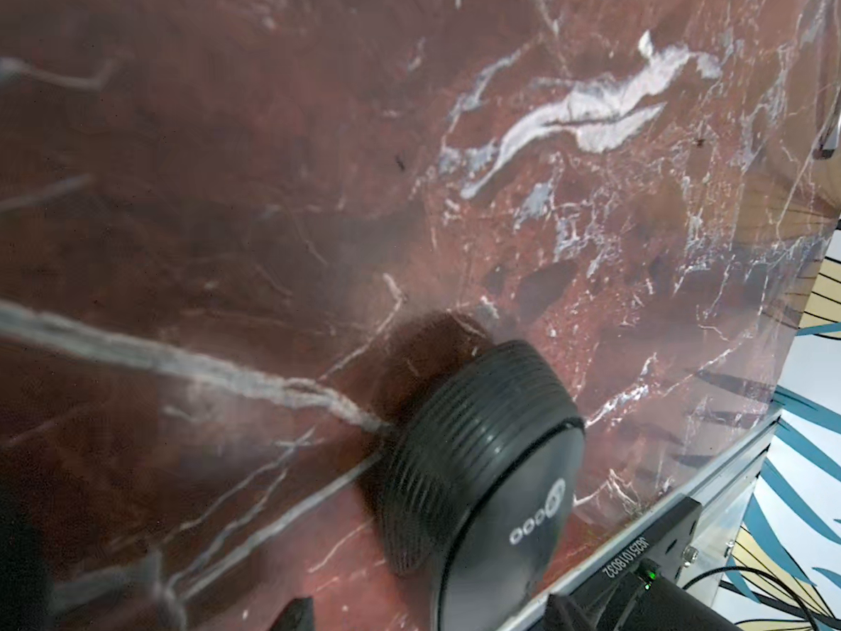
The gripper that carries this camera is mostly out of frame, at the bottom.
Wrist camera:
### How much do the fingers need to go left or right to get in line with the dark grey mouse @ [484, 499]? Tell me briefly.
12 mm right or so.

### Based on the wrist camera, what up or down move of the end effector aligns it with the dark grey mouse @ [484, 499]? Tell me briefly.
Nudge it 16 mm up.

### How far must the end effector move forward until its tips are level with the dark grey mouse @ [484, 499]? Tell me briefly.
13 mm.

